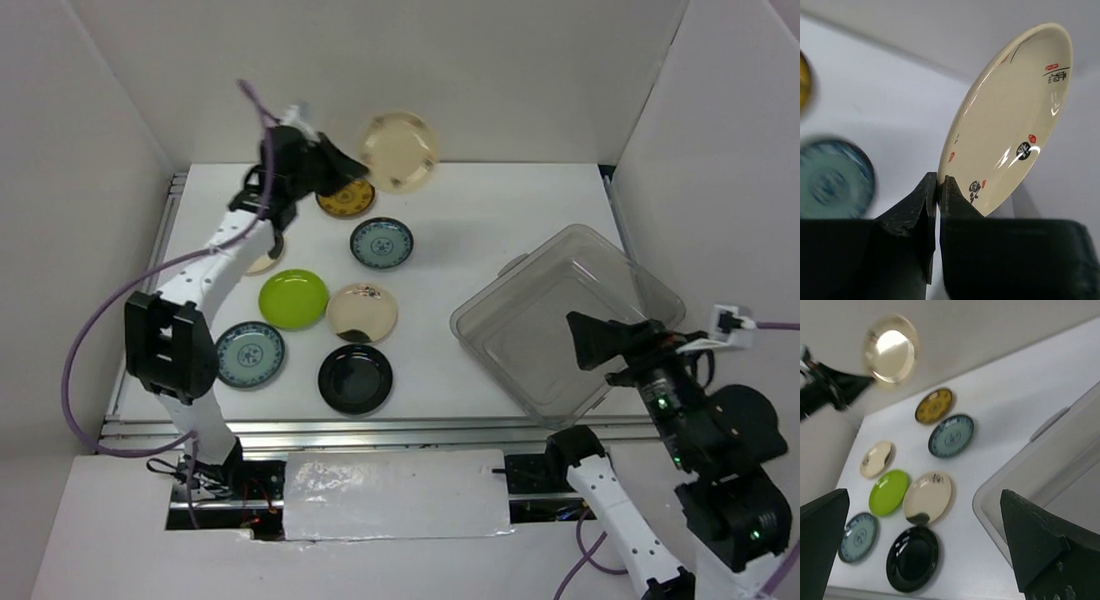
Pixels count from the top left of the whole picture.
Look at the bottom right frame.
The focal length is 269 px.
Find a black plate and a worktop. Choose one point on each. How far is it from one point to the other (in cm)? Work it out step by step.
Black plate: at (912, 554), depth ≈ 62.3 cm
Worktop: at (1009, 395), depth ≈ 72.3 cm
Difference in the image plane ≈ 47.0 cm
Depth difference = 72.3 − 62.3 = 10.0 cm
Distance = √(difference in the image plane² + depth difference²) = √(47.0² + 10.0²) = 48.1 cm
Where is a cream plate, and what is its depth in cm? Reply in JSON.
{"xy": [890, 350], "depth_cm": 54.0}
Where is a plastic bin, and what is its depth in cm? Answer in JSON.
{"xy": [1064, 464], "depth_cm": 52.8}
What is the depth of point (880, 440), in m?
1.002
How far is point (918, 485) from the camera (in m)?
0.742
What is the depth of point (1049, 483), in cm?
52.6
